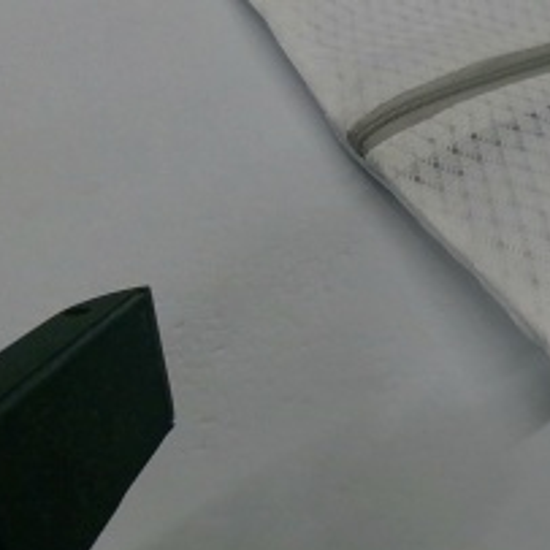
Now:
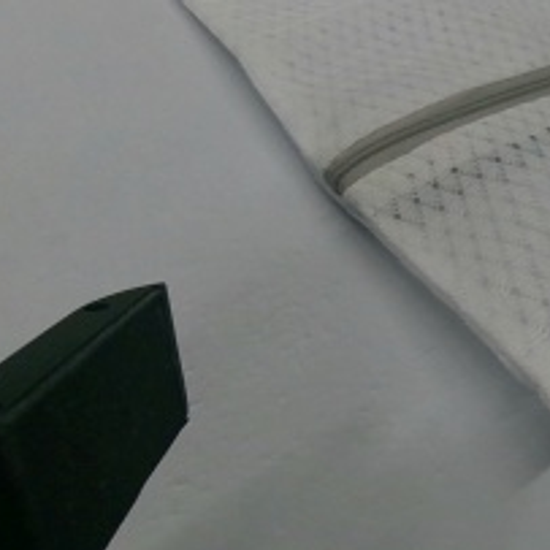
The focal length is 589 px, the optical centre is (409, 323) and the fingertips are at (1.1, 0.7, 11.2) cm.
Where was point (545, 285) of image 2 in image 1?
out of view
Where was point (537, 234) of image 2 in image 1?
out of view
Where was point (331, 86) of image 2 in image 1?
[356, 49]
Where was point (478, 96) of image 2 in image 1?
[498, 65]
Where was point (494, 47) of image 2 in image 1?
[517, 17]
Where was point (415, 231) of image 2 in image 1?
[434, 194]
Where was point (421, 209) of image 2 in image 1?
[440, 173]
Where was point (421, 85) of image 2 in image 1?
[444, 52]
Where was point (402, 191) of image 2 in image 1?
[422, 154]
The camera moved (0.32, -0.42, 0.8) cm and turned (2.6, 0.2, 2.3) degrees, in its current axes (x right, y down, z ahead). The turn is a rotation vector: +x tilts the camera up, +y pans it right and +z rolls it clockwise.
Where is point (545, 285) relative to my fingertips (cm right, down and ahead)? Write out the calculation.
In image 1: out of view, so can't triangulate
Estimated depth ≈ 14.8 cm
Right of the camera = (x − centre x) × depth / focal length = (545 − 409) × 14.8 / 589 = 3.4 cm
Down from the camera = (y − centre y) × depth / focal length = (285 − 323) × 14.8 / 589 = -1.0 cm
Offset = (right, down, depth) − fingertips = (3.4, -1.0, 14.8) − (1.1, 0.7, 11.2) = (2.3, -1.7, 3.6) cm
Is that point where the fingertips would close? no
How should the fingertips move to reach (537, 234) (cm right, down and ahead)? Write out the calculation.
In image 1: out of view, so can't triangulate
Estimated depth ≈ 15.7 cm
Right of the camera = (x − centre x) × depth / focal length = (537 − 409) × 15.7 / 589 = 3.4 cm
Down from the camera = (y − centre y) × depth / focal length = (234 − 323) × 15.7 / 589 = -2.4 cm
Offset = (right, down, depth) − fingertips = (3.4, -2.4, 15.7) − (1.1, 0.7, 11.2) = (2.3, -3.1, 4.5) cm
Is that point where the fingertips would close? no
